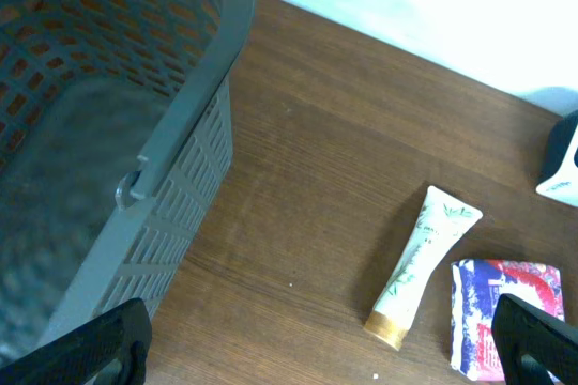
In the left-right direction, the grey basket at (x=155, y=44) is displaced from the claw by 17 cm left.
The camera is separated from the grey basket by 36 cm.
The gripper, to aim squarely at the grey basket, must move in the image up.
